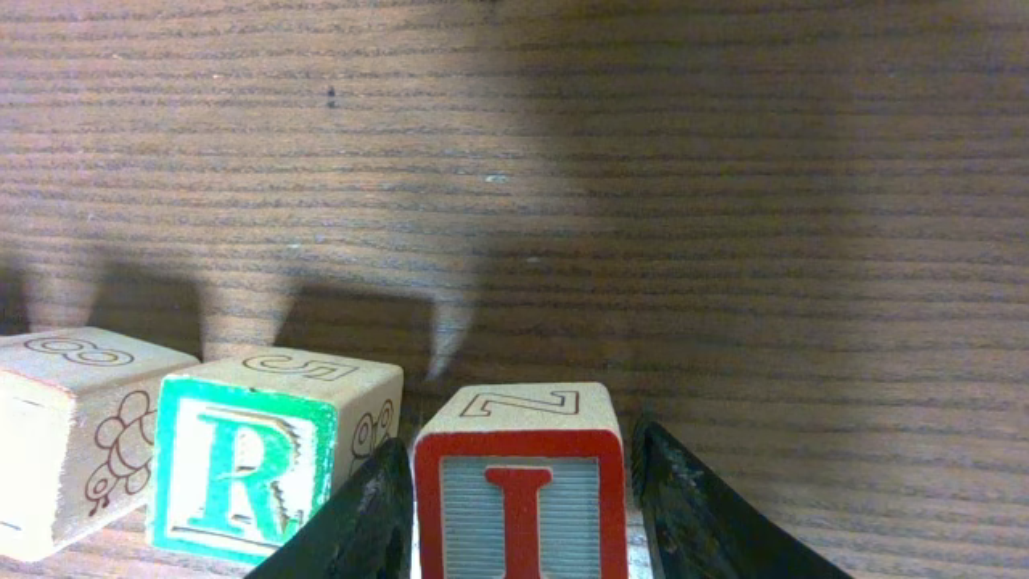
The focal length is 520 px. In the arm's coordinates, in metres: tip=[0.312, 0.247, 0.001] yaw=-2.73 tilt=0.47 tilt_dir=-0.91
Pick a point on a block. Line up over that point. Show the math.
Block: at (81, 375)
Where the gripper would land: (508, 478)
Error right in the picture ≈ -0.071 m
Error up in the picture ≈ 0.019 m
Picture right, in the arm's axes = (cos(yaw), sin(yaw)) = (cos(-2.73), sin(-2.73)) = (-0.916, -0.400)
Picture up, in the arm's axes = (-sin(yaw), cos(yaw)) = (0.400, -0.916)
Move = error right × picture right + error up × picture up = -0.071 × (-0.916, -0.400) + 0.019 × (0.400, -0.916) = (0.073, 0.011) m
Target = tip + move = (0.312, 0.247) + (0.073, 0.011) = (0.385, 0.258) m
Distance to move = √(0.073² + 0.011²) = 0.074 m
Lined up before moving (within 0.02 m)? 0.074 ≥ 0.02, so no
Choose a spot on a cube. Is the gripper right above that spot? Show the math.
Cube: at (277, 417)
Where the gripper would land: (508, 478)
Error right in the picture ≈ -0.032 m
Error up in the picture ≈ 0.014 m
Picture right, in the arm's axes = (cos(yaw), sin(yaw)) = (cos(-2.73), sin(-2.73)) = (-0.916, -0.400)
Picture up, in the arm's axes = (-sin(yaw), cos(yaw)) = (0.400, -0.916)
Move = error right × picture right + error up × picture up = -0.032 × (-0.916, -0.400) + 0.014 × (0.400, -0.916) = (0.035, 0.000) m
Target = tip + move = (0.312, 0.247) + (0.035, 0.000) = (0.347, 0.247) m
Distance to move = √(0.035² + 0.000²) = 0.035 m
Lined up (within 0.02 m)? 0.035 ≥ 0.02, so no
